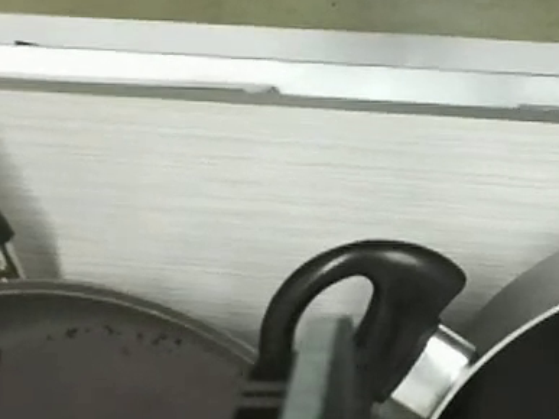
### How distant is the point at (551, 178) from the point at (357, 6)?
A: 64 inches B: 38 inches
B

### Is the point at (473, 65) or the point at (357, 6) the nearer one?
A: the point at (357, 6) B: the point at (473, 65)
B

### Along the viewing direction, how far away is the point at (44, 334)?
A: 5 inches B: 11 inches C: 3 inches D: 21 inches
D

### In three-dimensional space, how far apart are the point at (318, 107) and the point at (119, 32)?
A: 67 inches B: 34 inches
B

